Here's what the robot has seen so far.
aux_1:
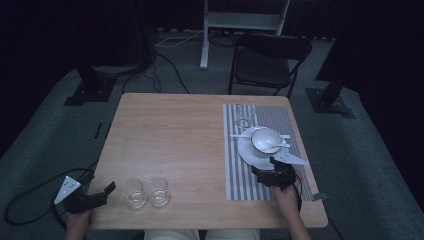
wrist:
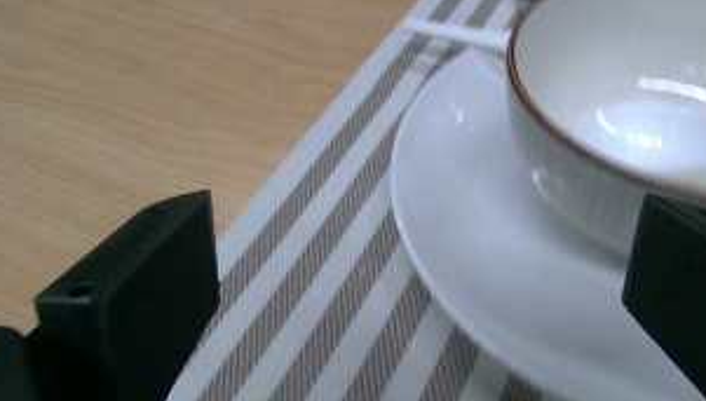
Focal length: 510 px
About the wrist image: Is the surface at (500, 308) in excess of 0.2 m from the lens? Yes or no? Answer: no
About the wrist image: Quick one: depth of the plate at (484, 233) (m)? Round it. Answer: That's 0.20 m.
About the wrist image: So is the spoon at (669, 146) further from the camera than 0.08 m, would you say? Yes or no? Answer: yes
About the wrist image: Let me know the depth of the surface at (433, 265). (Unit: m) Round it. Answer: That's 0.18 m.
